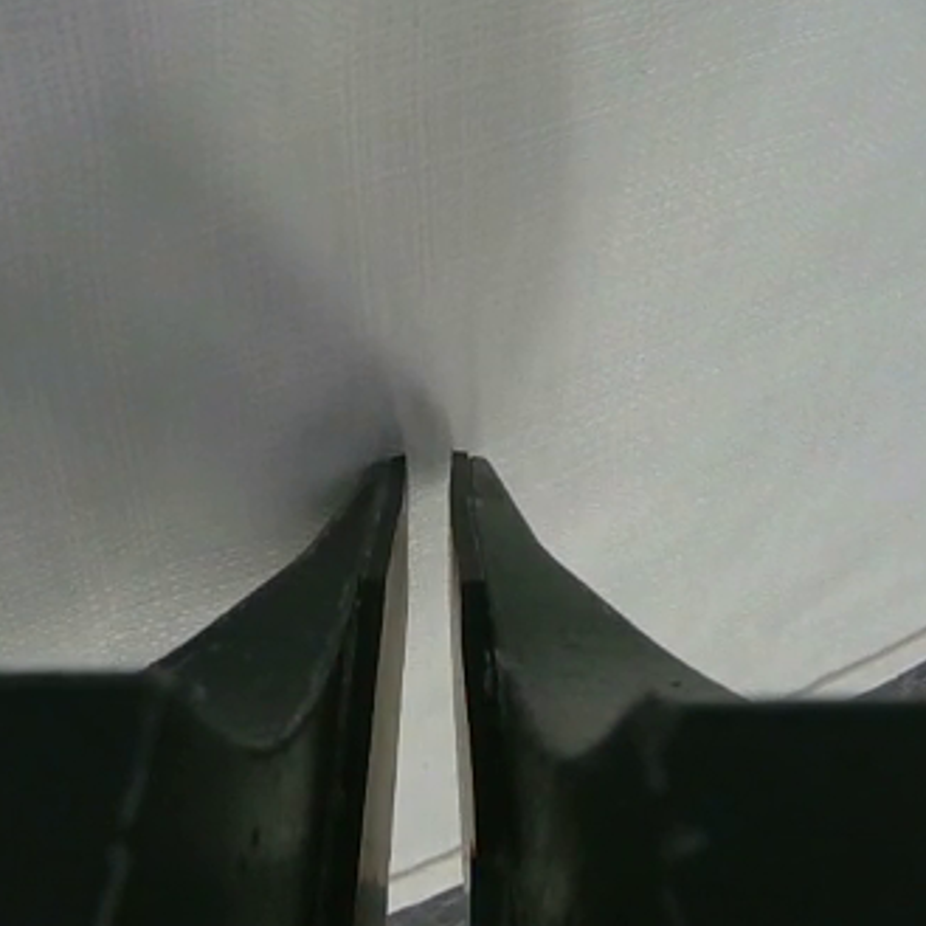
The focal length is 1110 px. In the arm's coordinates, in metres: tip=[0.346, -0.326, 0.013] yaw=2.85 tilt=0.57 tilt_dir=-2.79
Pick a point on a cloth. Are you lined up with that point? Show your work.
Cloth: at (102, 105)
Where the gripper would land: (407, 466)
Error right in the picture ≈ -0.034 m
Error up in the picture ≈ 0.058 m
Picture right, in the arm's axes = (cos(yaw), sin(yaw)) = (cos(2.85), sin(2.85)) = (-0.958, 0.287)
Picture up, in the arm's axes = (-sin(yaw), cos(yaw)) = (-0.287, -0.958)
Move = error right · picture right + error up · picture up = -0.034 · (-0.958, 0.287) + 0.058 · (-0.287, -0.958) = (0.016, -0.065) m
Goal = tip + move = (0.346, -0.326) + (0.016, -0.065) = (0.362, -0.391) m
Distance to move = √(0.016² + (-0.065)²) = 0.067 m
Lined up (within 0.02 m)? 0.067 ≥ 0.02, so no
